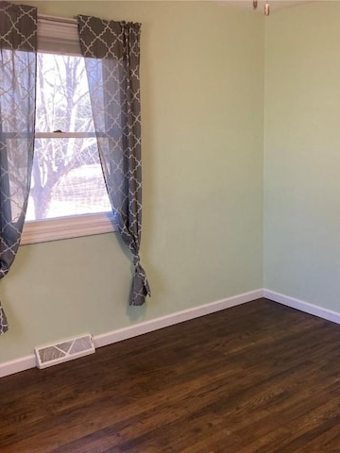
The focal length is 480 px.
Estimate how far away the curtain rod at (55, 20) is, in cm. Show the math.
Opposite edges: (38, 18), (76, 21)
True size: about 22.7 cm
Apparent size = sqrt((76 - 38)^2 + (21 - 18)^2) = 38 px
Distance from the camera = focal length * true size / apparent size = 480 * 22.7 / 38 = 286.7 cm
